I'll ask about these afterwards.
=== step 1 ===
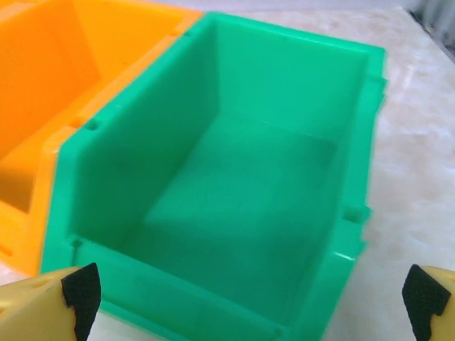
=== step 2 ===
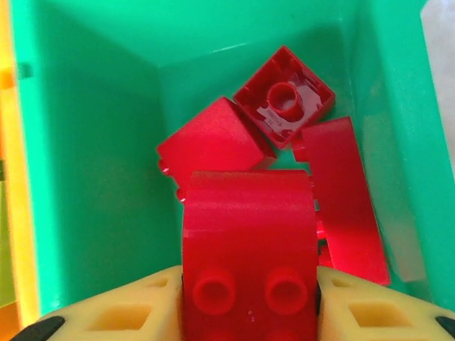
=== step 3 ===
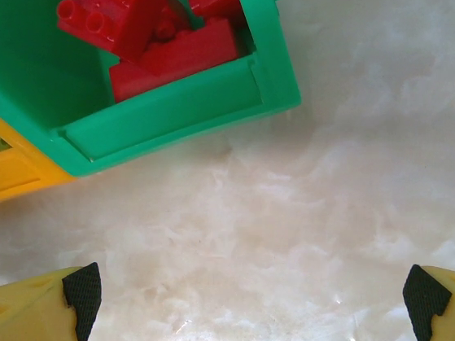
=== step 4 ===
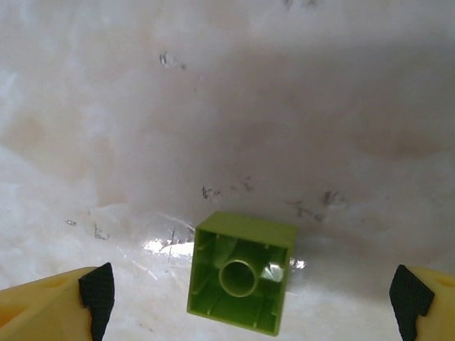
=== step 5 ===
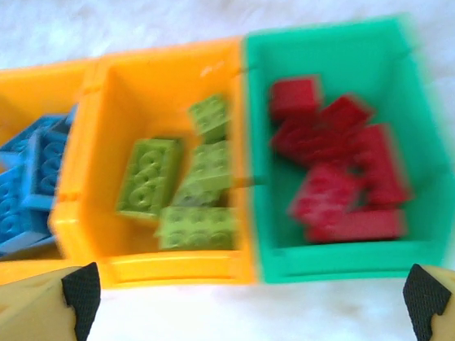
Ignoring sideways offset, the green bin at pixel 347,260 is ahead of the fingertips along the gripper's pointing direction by 0.088 m.
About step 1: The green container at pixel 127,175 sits 0.102 m from the gripper's fingertips.
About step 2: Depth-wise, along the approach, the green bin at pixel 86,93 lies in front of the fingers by 0.049 m.
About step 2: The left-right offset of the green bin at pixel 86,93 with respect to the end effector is 0.061 m left.
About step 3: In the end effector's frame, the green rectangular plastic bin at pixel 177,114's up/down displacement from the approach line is 0.030 m up.
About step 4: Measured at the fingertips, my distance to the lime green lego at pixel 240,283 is 0.017 m.
